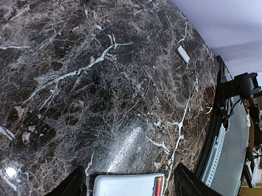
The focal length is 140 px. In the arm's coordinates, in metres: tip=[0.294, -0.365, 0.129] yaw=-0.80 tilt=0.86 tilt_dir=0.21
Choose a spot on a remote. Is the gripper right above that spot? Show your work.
Remote: at (129, 186)
Where the gripper would land: (89, 155)
Error right in the image ≈ 0.055 m
Error up in the image ≈ -0.051 m
Image right, in the arm's axes = (cos(yaw), sin(yaw)) = (cos(-0.80), sin(-0.80)) = (0.697, -0.717)
Image up, in the arm's axes = (-sin(yaw), cos(yaw)) = (0.717, 0.697)
Move = error right · image right + error up · image up = 0.055 · (0.697, -0.717) + (-0.051) · (0.717, 0.697) = (0.002, -0.075) m
New position = tip + move = (0.294, -0.365) + (0.002, -0.075) = (0.296, -0.440) m
Distance to move = √(0.002² + (-0.075)²) = 0.075 m
Lined up (within 0.02 m)? 0.075 ≥ 0.02, so no
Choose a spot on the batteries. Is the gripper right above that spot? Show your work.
Batteries: at (157, 186)
Where the gripper would land: (89, 155)
Error right in the image ≈ 0.119 m
Error up in the image ≈ -0.067 m
Image right, in the arm's axes = (cos(yaw), sin(yaw)) = (cos(-0.80), sin(-0.80)) = (0.697, -0.717)
Image up, in the arm's axes = (-sin(yaw), cos(yaw)) = (0.717, 0.697)
Move = error right · image right + error up · image up = 0.119 · (0.697, -0.717) + (-0.067) · (0.717, 0.697) = (0.035, -0.132) m
New position = tip + move = (0.294, -0.365) + (0.035, -0.132) = (0.329, -0.497) m
Distance to move = √(0.035² + (-0.132)²) = 0.137 m
Lined up (within 0.02 m)? 0.137 ≥ 0.02, so no
